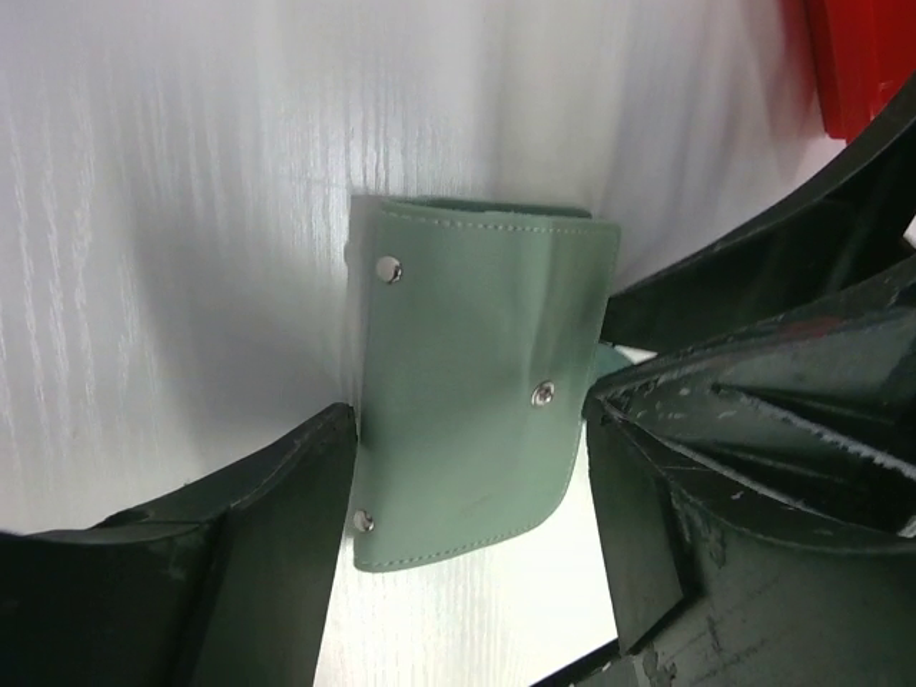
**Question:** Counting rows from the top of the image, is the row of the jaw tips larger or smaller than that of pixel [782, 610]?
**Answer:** Smaller

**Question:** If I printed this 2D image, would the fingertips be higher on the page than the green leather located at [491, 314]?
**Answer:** No

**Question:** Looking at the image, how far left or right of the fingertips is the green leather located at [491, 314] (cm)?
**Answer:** Right 0.6 centimetres

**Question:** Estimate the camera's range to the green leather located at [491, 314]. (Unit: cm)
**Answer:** 15.0 centimetres

